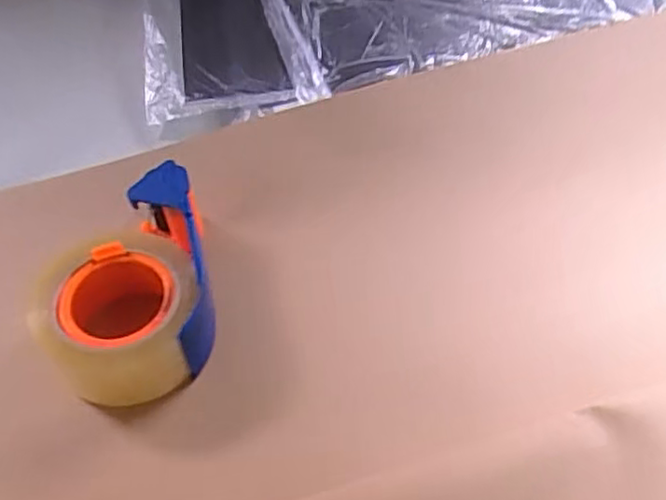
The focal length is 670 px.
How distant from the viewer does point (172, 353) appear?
1.344 ft

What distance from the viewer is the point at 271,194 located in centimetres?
55.3

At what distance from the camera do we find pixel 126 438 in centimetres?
42.2

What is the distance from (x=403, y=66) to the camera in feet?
1.893

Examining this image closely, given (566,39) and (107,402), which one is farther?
(566,39)

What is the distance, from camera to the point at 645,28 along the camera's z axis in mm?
614

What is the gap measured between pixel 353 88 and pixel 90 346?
30.8cm

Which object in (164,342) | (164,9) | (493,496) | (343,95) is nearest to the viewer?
(493,496)

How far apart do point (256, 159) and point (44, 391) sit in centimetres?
23.8

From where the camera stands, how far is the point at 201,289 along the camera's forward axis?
42.4 centimetres

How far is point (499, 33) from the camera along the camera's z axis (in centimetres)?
60.1

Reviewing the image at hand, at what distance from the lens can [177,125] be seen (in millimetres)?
572

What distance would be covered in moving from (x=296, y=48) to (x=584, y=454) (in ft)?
1.302

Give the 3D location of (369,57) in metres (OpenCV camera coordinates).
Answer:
(0.032, -0.169, 0.584)

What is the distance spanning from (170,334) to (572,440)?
9.63 inches

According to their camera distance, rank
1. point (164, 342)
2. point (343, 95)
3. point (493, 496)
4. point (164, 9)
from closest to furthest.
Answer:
point (493, 496)
point (164, 342)
point (343, 95)
point (164, 9)

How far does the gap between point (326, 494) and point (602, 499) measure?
0.153 meters

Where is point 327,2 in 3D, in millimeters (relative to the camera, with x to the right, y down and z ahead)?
(-5, -235, 633)

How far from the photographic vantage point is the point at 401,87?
57.9 centimetres

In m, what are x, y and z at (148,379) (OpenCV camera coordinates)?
(-0.115, 0.081, 0.416)

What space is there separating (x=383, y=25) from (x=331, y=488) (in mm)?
408

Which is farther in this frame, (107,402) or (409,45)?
(409,45)

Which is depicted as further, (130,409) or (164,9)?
(164,9)
